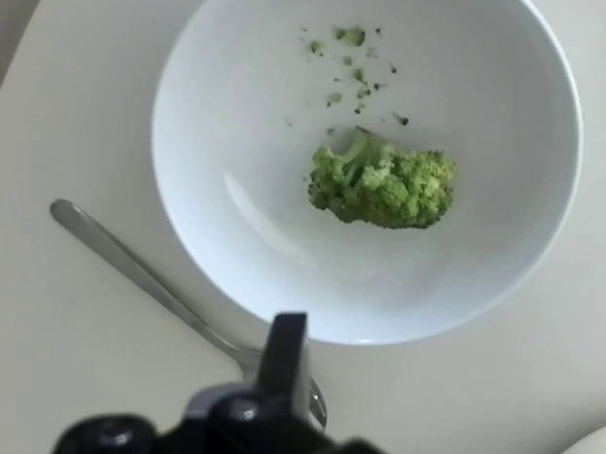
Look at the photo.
Camera directions only: what left/right, up/down and forward/back move takes the broccoli floret at pixel (x=383, y=183) to the white bowl at pixel (x=386, y=285)? Round it. Answer: 0 cm to the right, 5 cm down, 3 cm forward
With the gripper camera view in mind, would the broccoli floret at pixel (x=383, y=183) be narrower than 2 cm? Write 1 for yes and 0 for no. Answer: 0
